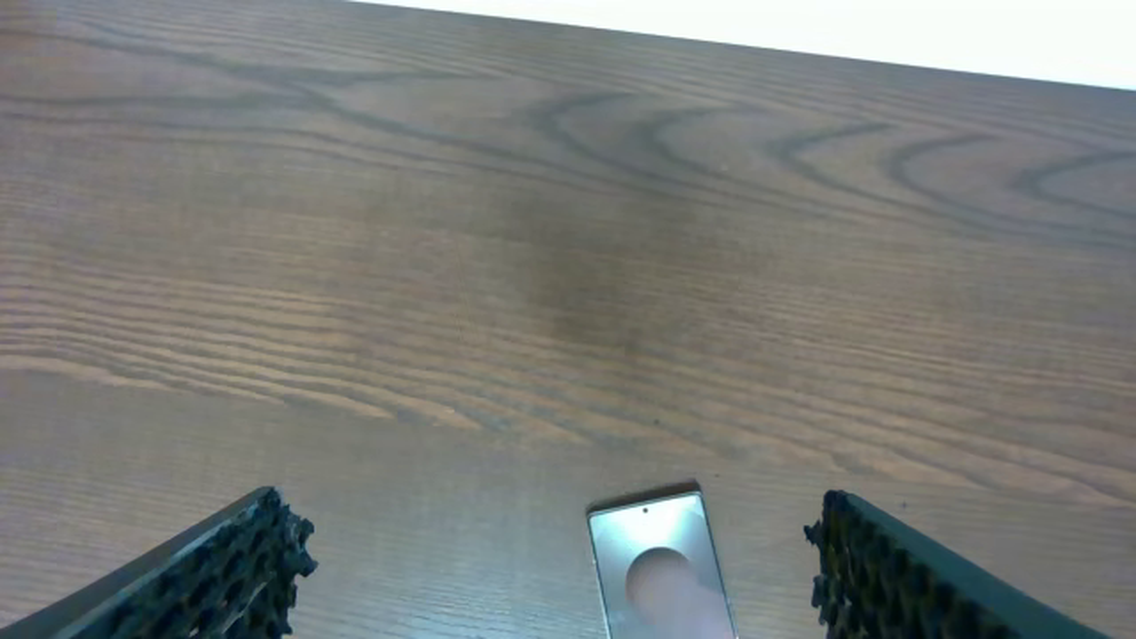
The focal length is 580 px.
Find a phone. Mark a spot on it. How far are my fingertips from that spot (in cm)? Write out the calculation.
Where the fingertips would meet: at (566, 523), depth ≈ 9.5 cm
Phone: at (652, 542), depth ≈ 36.5 cm
Forward = object depth - fingertip depth = 36.5 - 9.5 = 27.0 cm
Right of the fingertips ≈ 5.2 cm
Down from the fingertips ≈ 10.7 cm
Distance = √(forward² + right² + down²) = √(27.0² + 5.2² + 10.7²) = 29.5 cm
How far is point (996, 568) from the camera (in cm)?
37.4
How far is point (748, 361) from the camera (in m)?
0.412
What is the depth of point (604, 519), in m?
0.370
